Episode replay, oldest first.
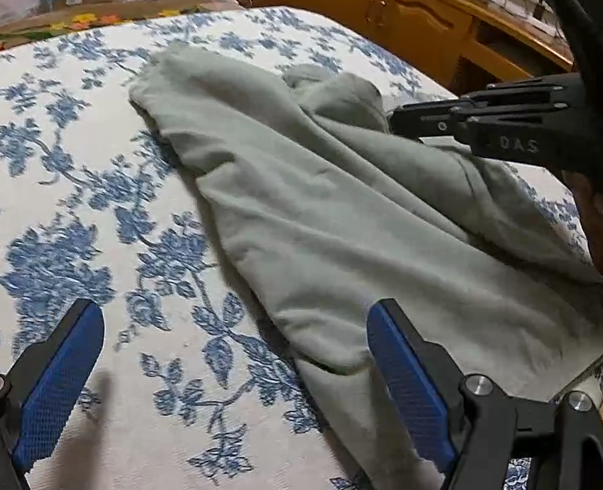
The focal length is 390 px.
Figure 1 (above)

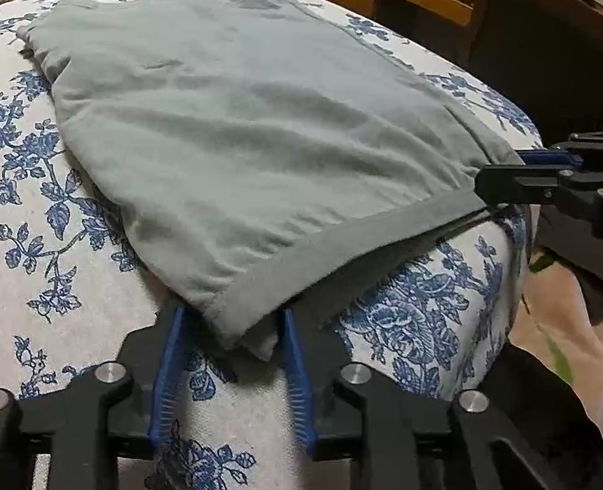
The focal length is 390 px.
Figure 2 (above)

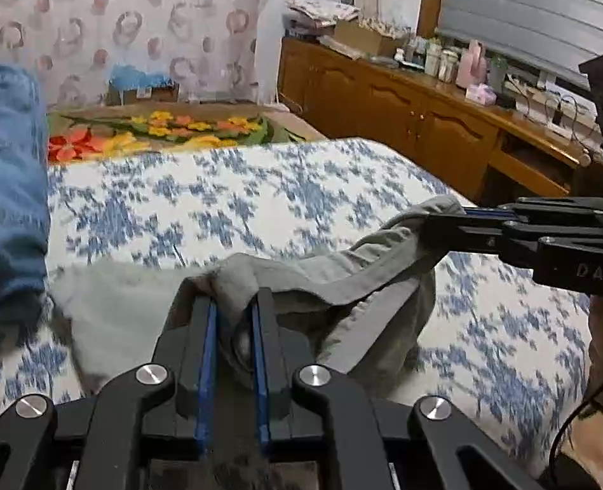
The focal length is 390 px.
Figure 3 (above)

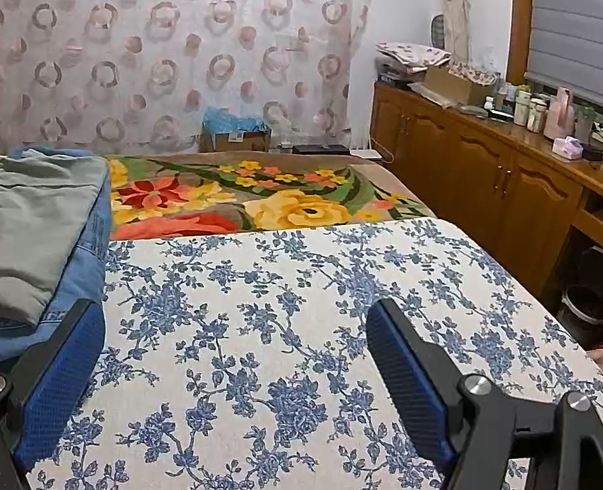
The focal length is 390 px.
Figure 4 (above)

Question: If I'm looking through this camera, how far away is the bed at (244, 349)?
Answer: approx. 348 millimetres

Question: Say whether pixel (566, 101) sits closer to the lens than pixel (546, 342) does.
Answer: no

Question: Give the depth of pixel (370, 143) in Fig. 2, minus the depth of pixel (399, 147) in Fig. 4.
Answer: -1976 millimetres

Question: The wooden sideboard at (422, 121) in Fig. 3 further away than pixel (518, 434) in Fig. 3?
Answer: yes

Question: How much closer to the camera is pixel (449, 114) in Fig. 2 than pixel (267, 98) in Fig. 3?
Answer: 2151 millimetres

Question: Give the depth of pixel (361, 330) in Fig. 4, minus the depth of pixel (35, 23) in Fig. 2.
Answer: 191 millimetres

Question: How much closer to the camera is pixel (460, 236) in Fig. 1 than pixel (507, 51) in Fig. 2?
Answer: 491 millimetres

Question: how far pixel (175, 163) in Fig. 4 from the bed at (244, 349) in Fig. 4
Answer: approx. 1171 millimetres

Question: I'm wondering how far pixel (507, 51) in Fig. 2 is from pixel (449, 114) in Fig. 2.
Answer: approx. 676 millimetres

